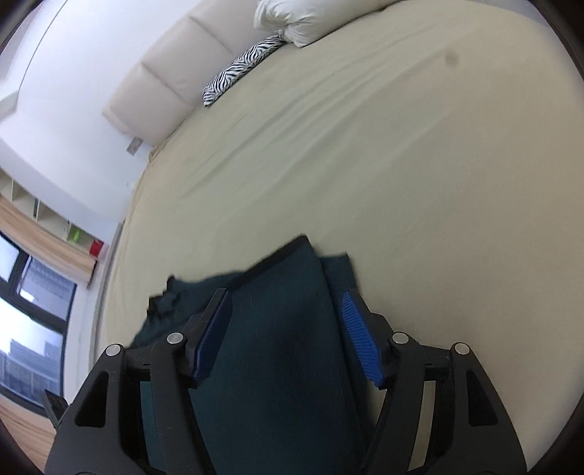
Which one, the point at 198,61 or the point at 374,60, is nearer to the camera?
the point at 374,60

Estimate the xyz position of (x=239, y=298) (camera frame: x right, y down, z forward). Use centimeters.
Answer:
(-4.6, 6.1, 21.4)

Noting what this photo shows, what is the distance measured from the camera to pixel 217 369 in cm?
18.8

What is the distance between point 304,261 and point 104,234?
2711mm

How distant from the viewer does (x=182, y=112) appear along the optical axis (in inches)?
50.97

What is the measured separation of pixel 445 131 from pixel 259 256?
0.754ft

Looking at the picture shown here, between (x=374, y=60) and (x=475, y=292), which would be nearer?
(x=475, y=292)

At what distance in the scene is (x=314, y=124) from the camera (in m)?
0.291

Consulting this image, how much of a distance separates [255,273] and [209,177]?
0.305 metres

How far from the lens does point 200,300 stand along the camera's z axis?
0.257 metres

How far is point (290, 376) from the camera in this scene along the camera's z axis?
0.145 metres

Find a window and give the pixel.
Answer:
[22,311]

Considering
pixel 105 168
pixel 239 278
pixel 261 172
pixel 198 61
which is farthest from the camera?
pixel 105 168

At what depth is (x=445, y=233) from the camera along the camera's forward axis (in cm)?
13.1

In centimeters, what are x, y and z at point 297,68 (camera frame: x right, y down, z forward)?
(2.9, -45.1, 48.5)

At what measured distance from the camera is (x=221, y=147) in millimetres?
494

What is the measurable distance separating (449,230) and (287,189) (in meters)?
0.181

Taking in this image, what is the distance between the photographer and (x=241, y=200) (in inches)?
12.36
